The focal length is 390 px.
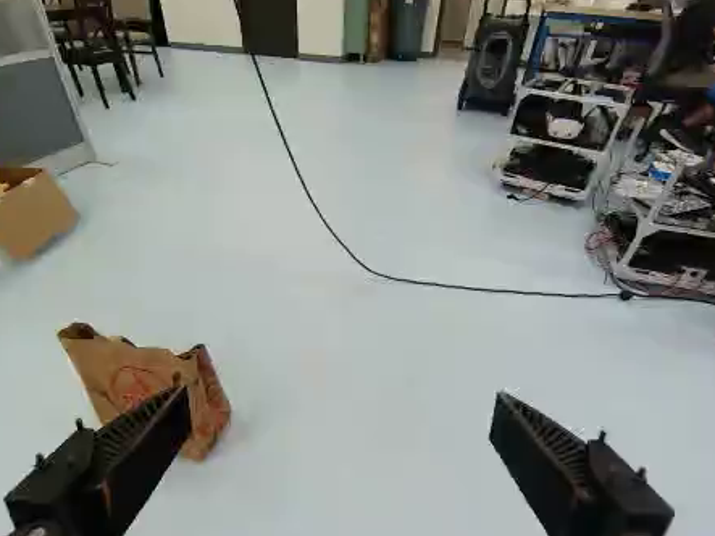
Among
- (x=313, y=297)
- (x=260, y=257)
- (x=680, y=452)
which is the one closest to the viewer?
(x=680, y=452)

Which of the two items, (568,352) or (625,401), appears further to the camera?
(568,352)

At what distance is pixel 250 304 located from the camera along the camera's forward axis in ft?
5.280

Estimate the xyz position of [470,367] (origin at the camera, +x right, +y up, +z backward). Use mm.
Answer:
(392, -349, -1342)

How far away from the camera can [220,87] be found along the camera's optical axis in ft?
16.926

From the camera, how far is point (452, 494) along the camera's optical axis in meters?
0.963

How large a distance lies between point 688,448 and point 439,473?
2.362 feet

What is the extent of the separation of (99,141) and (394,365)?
3418 millimetres

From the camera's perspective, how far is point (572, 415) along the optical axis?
45.74 inches

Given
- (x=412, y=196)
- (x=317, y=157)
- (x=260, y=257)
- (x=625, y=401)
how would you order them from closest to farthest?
1. (x=625, y=401)
2. (x=260, y=257)
3. (x=412, y=196)
4. (x=317, y=157)

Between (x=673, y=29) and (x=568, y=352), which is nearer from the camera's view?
(x=568, y=352)

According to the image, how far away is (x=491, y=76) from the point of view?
3707 millimetres

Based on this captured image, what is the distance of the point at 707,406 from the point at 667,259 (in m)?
0.647

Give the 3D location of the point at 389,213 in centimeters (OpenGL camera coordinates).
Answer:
(17.9, 30.8, -232.2)

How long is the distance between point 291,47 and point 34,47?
5439 millimetres

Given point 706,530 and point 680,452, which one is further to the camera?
point 680,452

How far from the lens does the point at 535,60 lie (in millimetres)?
3309

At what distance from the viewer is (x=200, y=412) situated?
0.978 meters

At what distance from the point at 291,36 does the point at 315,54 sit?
0.600 metres

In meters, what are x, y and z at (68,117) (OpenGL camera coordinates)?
(-1.979, 1.026, -2.677)

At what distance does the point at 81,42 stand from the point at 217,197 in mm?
3673

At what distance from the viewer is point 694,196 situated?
168.3 centimetres

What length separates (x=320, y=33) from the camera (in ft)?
21.693
